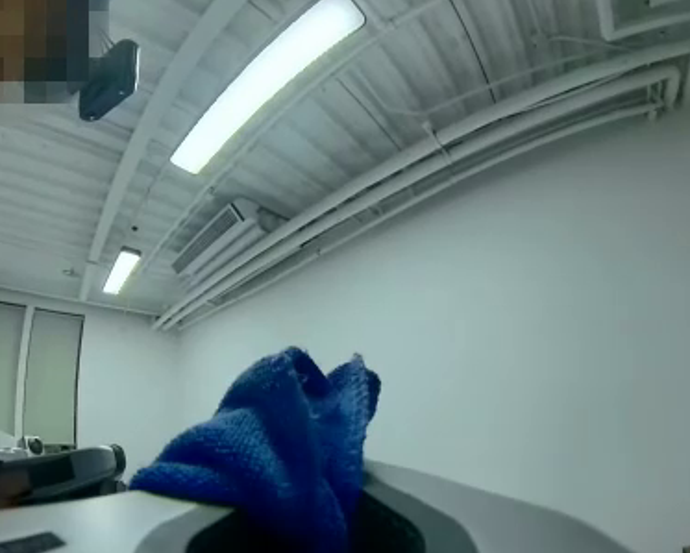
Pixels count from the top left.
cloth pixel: (274,442)
